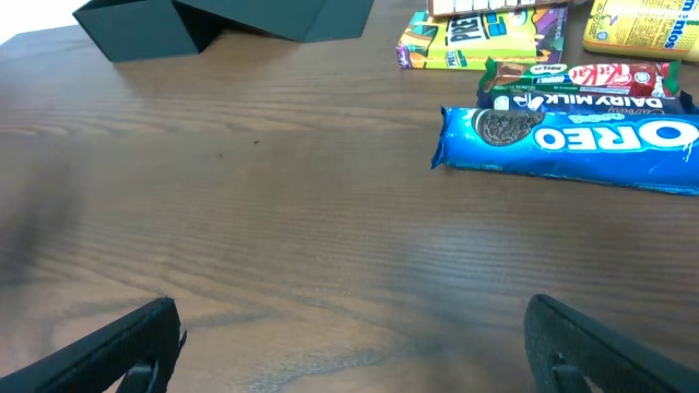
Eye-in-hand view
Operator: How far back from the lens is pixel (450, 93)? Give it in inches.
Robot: about 13.0 inches
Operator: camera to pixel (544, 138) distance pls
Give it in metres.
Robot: about 0.226 metres
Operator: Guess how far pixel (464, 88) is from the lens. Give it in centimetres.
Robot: about 33.0 centimetres
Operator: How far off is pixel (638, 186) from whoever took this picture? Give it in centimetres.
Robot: about 22.4 centimetres
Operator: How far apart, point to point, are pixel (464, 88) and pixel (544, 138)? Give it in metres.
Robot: about 0.122 metres
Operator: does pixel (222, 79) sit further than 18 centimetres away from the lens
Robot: yes
